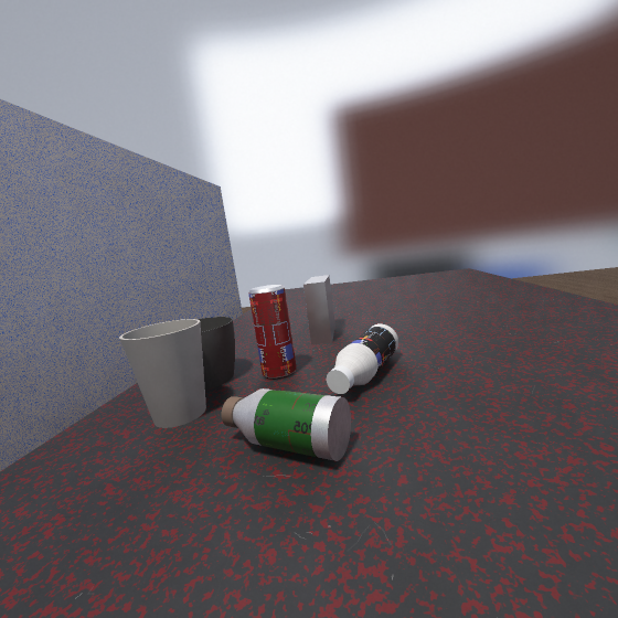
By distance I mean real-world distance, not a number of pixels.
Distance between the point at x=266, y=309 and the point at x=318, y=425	22 centimetres
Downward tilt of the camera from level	11 degrees
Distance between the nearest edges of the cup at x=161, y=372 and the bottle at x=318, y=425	7 centimetres
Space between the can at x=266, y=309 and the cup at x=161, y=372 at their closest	8 centimetres
